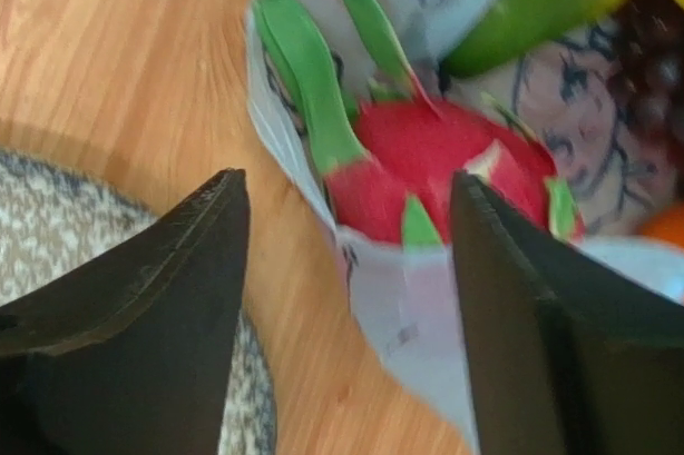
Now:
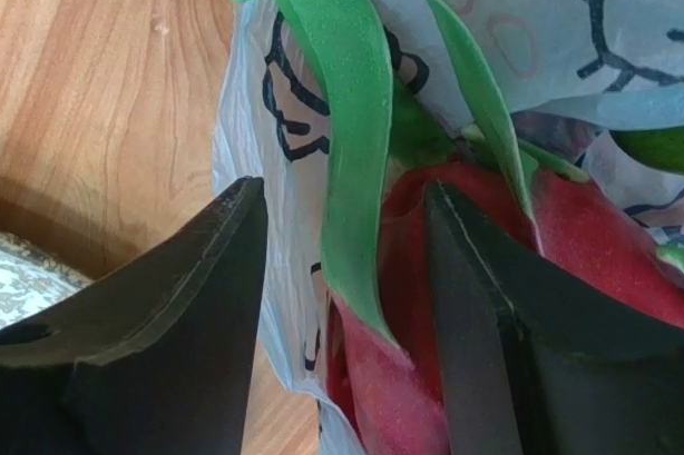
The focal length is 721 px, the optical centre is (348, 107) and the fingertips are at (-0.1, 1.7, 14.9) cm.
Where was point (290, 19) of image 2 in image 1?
[271, 47]
